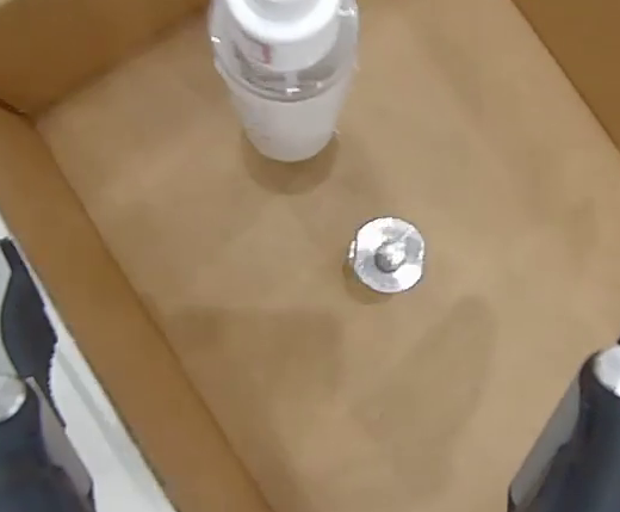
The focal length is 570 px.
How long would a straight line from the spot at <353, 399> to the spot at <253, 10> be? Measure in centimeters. Approx. 15.8 cm
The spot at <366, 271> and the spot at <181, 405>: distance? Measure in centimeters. Approx. 8.2 cm
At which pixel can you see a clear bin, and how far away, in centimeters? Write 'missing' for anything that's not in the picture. missing
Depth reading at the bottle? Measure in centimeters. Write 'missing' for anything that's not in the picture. Approx. 12.1 cm
